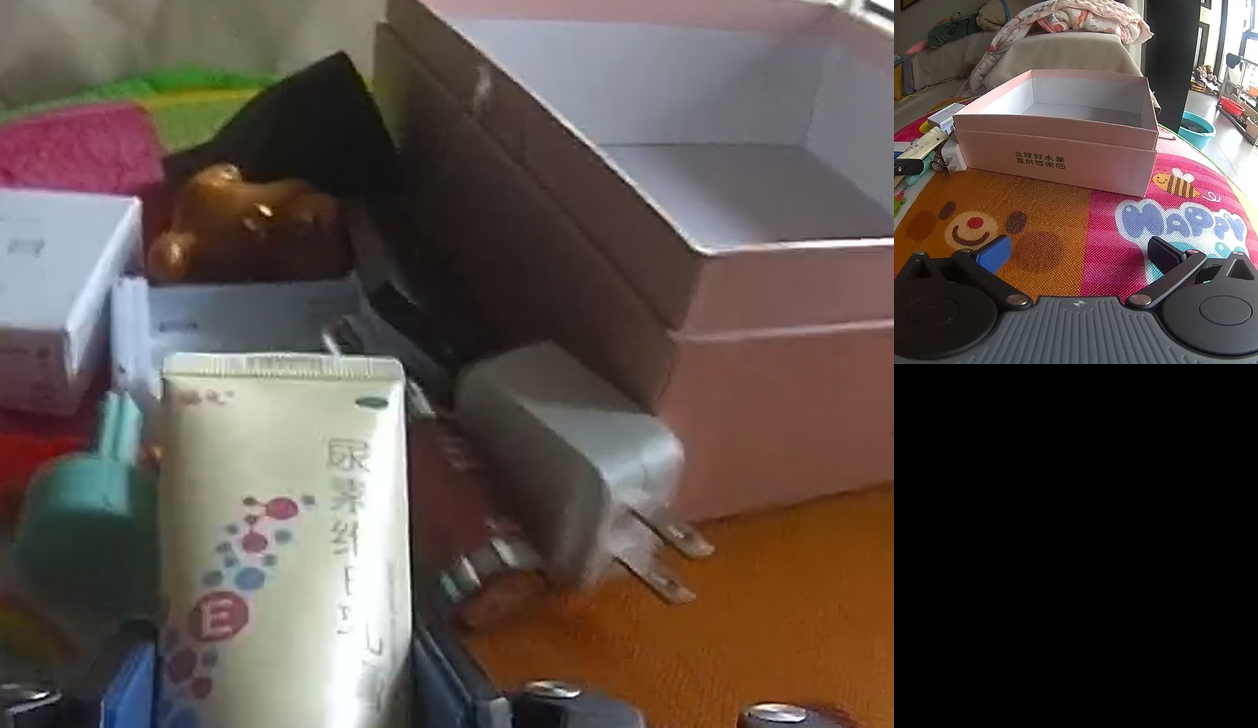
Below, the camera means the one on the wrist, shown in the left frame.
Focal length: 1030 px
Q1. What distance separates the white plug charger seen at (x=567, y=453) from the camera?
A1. 18.9cm

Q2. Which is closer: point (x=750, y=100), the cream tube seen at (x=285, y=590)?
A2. the cream tube seen at (x=285, y=590)

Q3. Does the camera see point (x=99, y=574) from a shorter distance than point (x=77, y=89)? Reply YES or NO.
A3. YES

